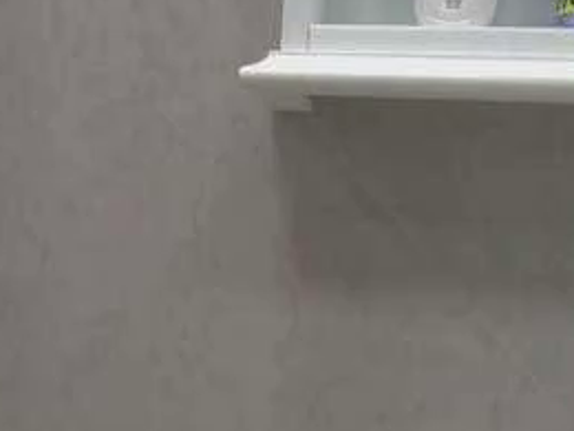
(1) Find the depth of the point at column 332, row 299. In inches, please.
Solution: 24.9
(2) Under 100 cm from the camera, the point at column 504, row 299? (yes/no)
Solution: yes
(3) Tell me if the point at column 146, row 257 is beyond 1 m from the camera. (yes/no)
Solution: no
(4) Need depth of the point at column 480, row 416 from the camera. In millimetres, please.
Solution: 616
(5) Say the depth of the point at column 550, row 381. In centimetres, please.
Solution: 61.0
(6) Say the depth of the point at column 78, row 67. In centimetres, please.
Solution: 66.5
